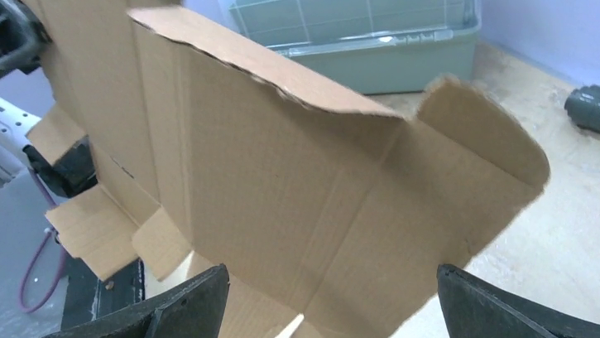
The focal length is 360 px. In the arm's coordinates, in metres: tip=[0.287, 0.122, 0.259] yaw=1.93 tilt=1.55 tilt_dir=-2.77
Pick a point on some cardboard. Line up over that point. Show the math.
Cardboard: pixel (311, 184)
Where the gripper would land: below the picture
Offset right in the picture ~ -0.005 m
Offset up in the picture ~ 0.029 m
Picture right, in the arm's axes = (cos(yaw), sin(yaw)) = (cos(1.93), sin(1.93)) = (-0.352, 0.936)
Picture up, in the arm's axes = (-sin(yaw), cos(yaw)) = (-0.936, -0.352)
Move = offset right * picture right + offset up * picture up = -0.005 * (-0.352, 0.936) + 0.029 * (-0.936, -0.352) = (-0.025, -0.015) m
New position = tip + move = (0.287, 0.122) + (-0.025, -0.015) = (0.262, 0.107) m
Length of the move = sqrt((-0.025)**2 + (-0.015)**2) = 0.029 m
Lined up to begin with (within 0.02 m)? 0.029 >= 0.02, so no
